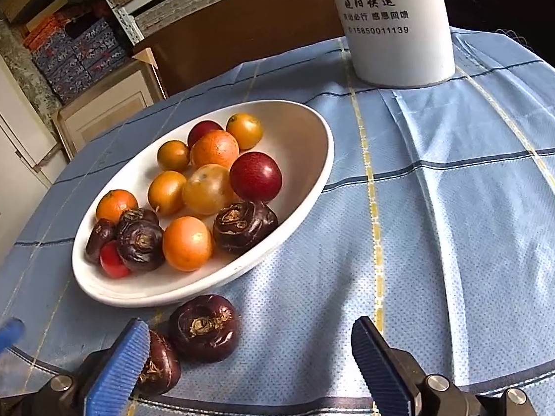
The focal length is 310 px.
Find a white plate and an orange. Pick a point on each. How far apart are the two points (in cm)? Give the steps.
White plate: pixel (297, 136), depth ≈ 26.4 cm
Orange: pixel (187, 245), depth ≈ 19.6 cm
Gap across the image ≈ 12.9 cm
Depth gap = 26.4 - 19.6 = 6.8 cm
Total distance = √(gap across the image² + depth gap²) = √(12.9² + 6.8²) = 14.6 cm
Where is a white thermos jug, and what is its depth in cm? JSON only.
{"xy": [377, 6], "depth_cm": 22.8}
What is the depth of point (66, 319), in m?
0.258
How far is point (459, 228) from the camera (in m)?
0.161
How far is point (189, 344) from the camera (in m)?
0.164
